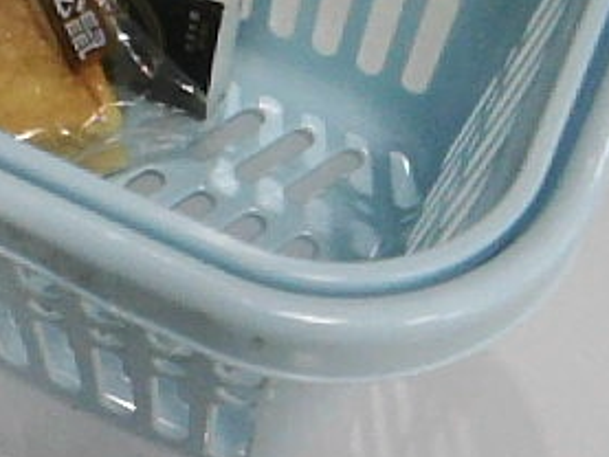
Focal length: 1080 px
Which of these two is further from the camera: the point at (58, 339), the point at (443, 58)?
the point at (443, 58)
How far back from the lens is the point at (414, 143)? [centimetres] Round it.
about 44 cm
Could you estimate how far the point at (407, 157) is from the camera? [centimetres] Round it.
about 44 cm
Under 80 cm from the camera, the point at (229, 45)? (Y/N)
Y
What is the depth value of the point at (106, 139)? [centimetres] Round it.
about 39 cm
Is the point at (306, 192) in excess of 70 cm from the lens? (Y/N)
N
